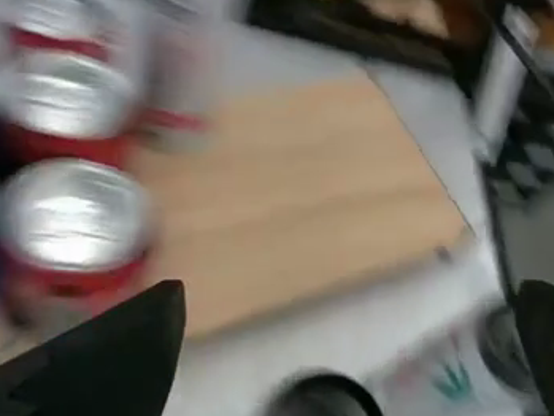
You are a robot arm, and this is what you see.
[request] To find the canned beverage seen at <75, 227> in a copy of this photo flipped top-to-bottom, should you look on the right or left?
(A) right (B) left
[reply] B
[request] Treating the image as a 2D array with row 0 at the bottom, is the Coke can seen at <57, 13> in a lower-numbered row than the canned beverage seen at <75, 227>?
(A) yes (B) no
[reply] B
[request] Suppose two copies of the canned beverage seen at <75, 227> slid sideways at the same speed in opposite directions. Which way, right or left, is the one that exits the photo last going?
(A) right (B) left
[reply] A
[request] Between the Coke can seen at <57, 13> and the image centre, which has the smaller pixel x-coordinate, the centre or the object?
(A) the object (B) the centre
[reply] A
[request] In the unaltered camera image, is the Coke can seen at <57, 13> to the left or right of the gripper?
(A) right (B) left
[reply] B
